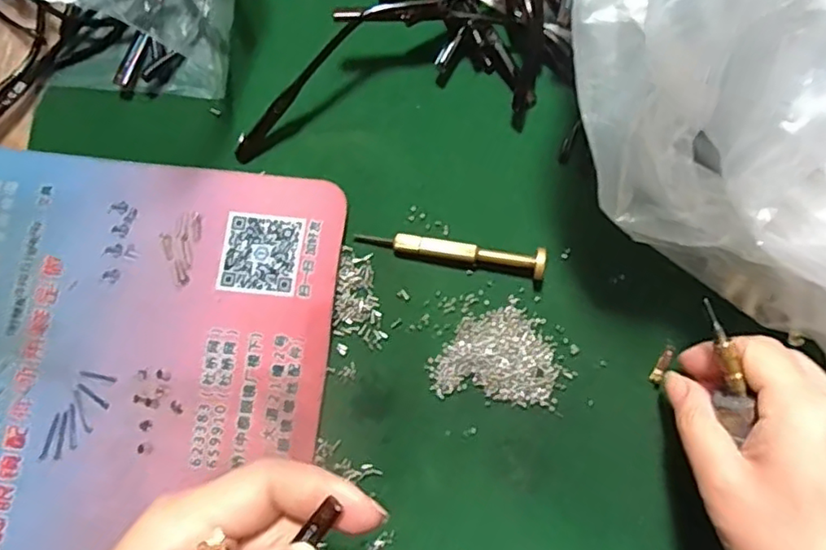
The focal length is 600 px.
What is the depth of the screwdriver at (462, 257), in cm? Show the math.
Edge pixels: (354, 240), (547, 261)
Real span across the line of sight ≈ 9.6 cm
Span in the image = √((547 - 354)² + (261 - 240)²) = 194 px
Distance from the camera = focal length · real span / span in the image = 600 · 9.6 / 194 = 29.7 cm
